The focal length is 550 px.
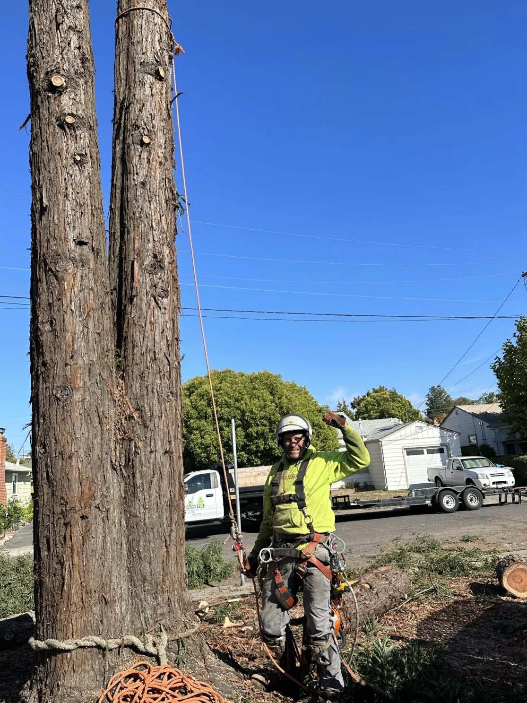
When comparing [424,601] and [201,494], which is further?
[201,494]

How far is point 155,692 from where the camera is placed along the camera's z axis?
116 inches

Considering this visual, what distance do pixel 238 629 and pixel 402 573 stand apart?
2.02m

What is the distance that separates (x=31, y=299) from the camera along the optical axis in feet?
11.2

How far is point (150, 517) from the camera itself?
11.3ft

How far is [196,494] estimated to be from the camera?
48.4 feet

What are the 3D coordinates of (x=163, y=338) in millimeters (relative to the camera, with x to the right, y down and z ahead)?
(-680, -86, 3692)

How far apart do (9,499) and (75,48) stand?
96.7 feet

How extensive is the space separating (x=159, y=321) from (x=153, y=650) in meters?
2.02

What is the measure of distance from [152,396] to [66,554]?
1.05 meters

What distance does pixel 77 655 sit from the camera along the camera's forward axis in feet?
10.0

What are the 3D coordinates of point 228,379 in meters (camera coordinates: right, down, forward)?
(-1.53, 1.23, 23.55)

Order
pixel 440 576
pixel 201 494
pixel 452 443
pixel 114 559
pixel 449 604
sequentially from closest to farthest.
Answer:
pixel 114 559
pixel 449 604
pixel 440 576
pixel 201 494
pixel 452 443

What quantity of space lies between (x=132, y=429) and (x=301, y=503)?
1.21 meters

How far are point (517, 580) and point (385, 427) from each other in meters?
31.2

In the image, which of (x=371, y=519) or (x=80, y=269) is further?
(x=371, y=519)

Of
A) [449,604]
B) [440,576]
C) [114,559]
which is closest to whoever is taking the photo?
[114,559]

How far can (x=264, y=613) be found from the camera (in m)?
3.68

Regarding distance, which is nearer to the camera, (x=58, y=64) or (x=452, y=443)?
(x=58, y=64)

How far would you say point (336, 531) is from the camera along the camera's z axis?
14.1 m

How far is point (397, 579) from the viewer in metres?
5.70

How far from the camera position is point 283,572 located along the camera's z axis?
144 inches

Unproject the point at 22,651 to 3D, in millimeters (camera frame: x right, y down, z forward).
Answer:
(-2062, 2572, 4683)
